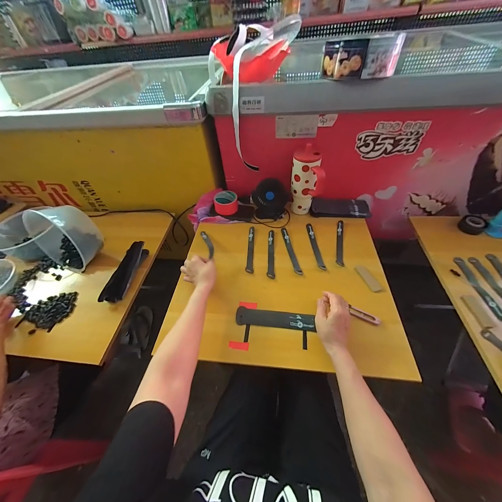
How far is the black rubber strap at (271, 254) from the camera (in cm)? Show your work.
Edge pixels: (270, 230), (270, 279)
Actual span: about 15.6 cm
Span in the image = 279 - 230 = 49 px
Focal length: about 210 px
Distance from the camera = focal length * actual span / span in the image = 210 * 15.6 / 49 = 66.9 cm
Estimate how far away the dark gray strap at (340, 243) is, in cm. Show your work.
Edge pixels: (340, 220), (340, 266)
Actual span: about 15.0 cm
Span in the image = 266 - 220 = 46 px
Distance from the camera = focal length * actual span / span in the image = 210 * 15.0 / 46 = 68.5 cm
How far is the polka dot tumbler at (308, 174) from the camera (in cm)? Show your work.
Edge pixels: (310, 143), (304, 214)
Actual span: about 23.7 cm
Span in the image = sqrt((310 - 304)^2 + (214 - 143)^2) = 71 px
Distance from the camera = focal length * actual span / span in the image = 210 * 23.7 / 71 = 70.1 cm
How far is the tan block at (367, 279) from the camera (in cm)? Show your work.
Edge pixels: (357, 265), (379, 292)
Actual span: about 9.5 cm
Span in the image = sqrt((379 - 357)^2 + (292 - 265)^2) = 35 px
Distance from the camera = focal length * actual span / span in the image = 210 * 9.5 / 35 = 57.0 cm
